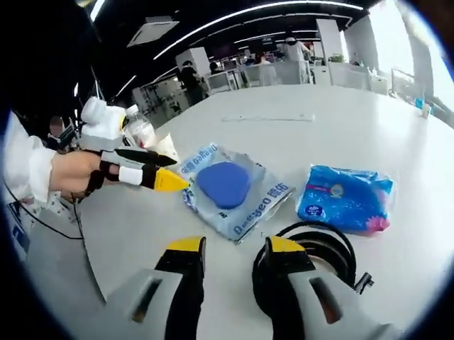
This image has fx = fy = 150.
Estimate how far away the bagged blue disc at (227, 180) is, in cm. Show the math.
Physical size ≈ 7.4 cm
Edges: (209, 198), (242, 167)
Size in pixels = sqrt((242 - 209)^2 + (198 - 167)^2) = 45 px
Distance from the camera = focal length * physical size / size in pixels = 150 * 7.4 / 45 = 24.7 cm
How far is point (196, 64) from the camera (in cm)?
373.4
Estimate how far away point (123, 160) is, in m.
0.150
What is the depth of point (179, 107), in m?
3.875
